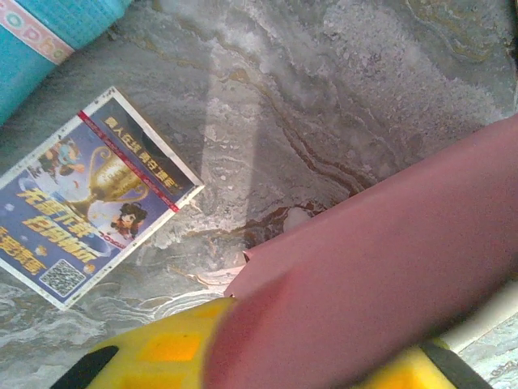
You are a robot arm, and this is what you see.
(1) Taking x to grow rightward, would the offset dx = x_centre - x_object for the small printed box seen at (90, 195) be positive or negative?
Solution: positive
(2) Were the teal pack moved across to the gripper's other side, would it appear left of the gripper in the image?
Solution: no
